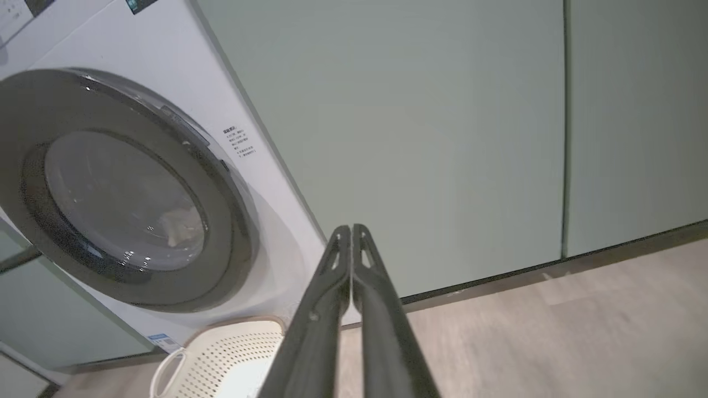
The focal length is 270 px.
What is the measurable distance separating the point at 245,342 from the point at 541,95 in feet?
2.544

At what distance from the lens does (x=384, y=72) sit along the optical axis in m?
0.351

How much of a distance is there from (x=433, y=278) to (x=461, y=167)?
0.837ft

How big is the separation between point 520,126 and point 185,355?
821mm

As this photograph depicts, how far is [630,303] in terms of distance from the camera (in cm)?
49.3

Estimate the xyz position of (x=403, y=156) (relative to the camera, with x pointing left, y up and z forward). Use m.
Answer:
(-0.080, 0.066, 0.413)

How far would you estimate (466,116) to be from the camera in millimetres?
381

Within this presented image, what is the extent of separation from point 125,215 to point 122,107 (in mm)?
272

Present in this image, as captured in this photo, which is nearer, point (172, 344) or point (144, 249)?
point (144, 249)

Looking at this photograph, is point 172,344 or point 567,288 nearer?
point 567,288

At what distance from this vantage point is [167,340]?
27.66 inches

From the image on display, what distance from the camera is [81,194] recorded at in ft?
1.613

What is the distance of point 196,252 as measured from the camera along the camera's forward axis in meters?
0.534

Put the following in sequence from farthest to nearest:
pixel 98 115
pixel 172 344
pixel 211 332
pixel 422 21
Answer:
pixel 172 344, pixel 211 332, pixel 98 115, pixel 422 21

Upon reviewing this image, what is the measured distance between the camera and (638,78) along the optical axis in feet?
1.153

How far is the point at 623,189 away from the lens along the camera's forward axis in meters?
0.446

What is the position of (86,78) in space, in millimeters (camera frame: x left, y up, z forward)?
(346, 159, 332)

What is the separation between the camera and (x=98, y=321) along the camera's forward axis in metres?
0.671

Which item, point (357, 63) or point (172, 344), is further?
point (172, 344)

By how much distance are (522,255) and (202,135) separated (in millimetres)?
617

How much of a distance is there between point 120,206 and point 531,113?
0.732m

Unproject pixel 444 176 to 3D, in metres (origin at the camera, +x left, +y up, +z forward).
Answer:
(-0.150, 0.037, 0.431)

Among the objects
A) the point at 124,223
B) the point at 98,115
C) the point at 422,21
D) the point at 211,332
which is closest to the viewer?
the point at 422,21
